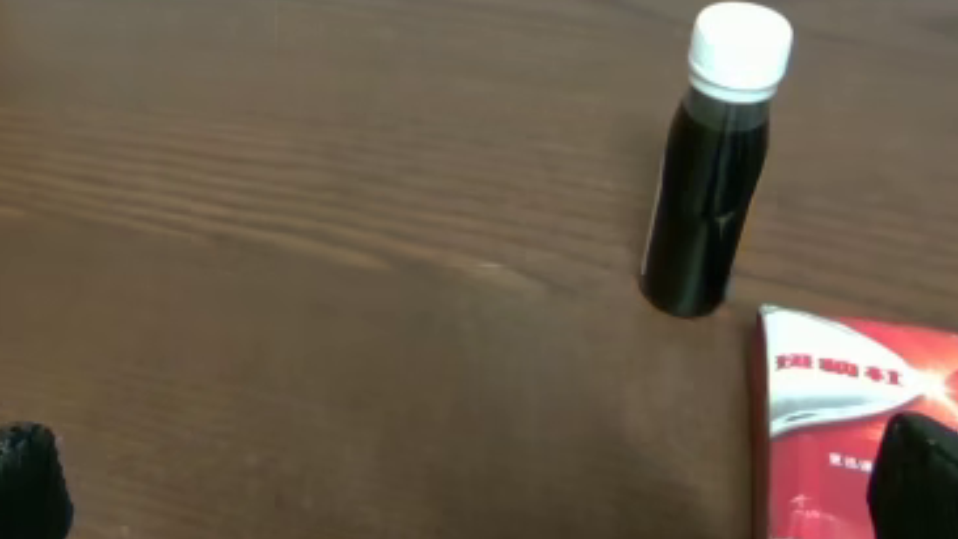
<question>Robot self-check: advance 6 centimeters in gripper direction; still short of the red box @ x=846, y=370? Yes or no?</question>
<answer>Yes.</answer>
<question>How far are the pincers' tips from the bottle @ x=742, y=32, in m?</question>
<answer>0.195 meters, roughly.</answer>
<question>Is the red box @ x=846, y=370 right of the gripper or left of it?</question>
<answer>Right, that's it.</answer>
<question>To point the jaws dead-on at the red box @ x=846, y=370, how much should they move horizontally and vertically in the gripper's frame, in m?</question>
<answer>It's 0.121 meters right and 0.098 meters down.</answer>
